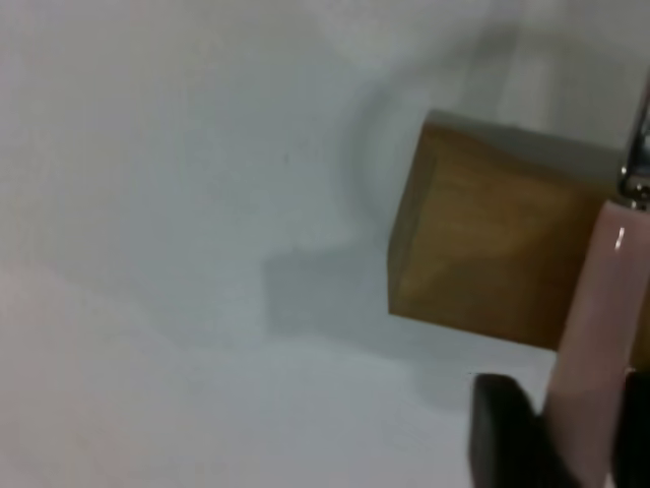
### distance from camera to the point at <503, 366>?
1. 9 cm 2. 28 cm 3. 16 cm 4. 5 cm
3.

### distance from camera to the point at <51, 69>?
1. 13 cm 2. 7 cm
1.

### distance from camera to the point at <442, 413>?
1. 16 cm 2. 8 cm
1.

